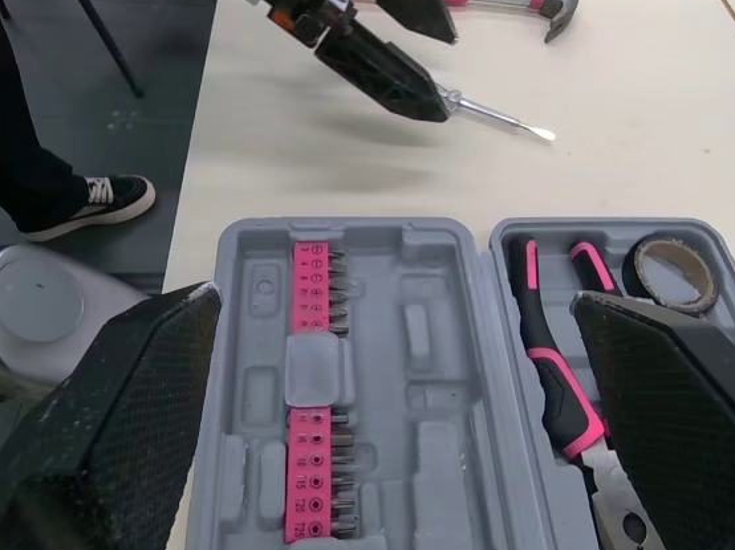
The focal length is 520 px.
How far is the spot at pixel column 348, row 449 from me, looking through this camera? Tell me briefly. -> About 8.1 inches from the camera.
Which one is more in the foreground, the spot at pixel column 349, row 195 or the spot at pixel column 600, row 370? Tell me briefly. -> The spot at pixel column 600, row 370 sits closer.
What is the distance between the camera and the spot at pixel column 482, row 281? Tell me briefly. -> It's about 9.2 inches away.
